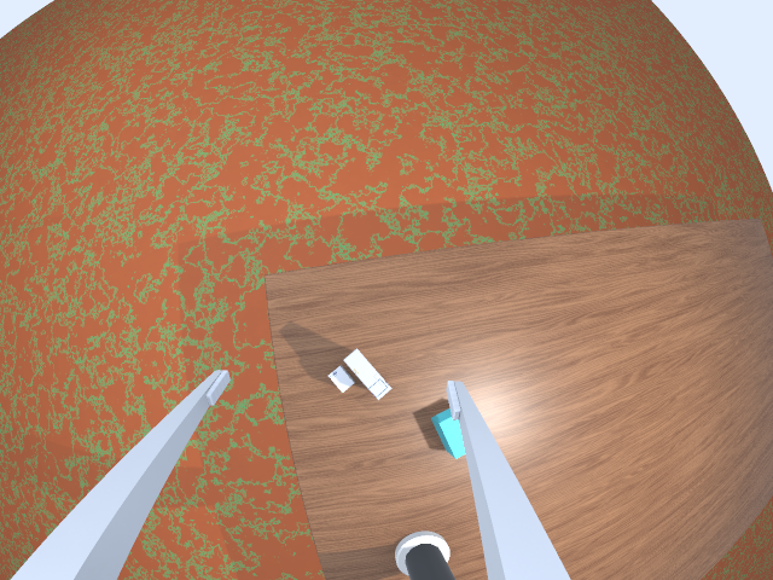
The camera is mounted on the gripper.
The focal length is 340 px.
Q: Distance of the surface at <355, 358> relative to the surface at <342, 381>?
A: 7.1 cm
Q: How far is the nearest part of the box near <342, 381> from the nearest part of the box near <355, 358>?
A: 0.8 cm
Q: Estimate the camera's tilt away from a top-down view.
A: 14 degrees
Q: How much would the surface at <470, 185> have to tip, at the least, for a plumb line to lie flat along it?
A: 90 degrees
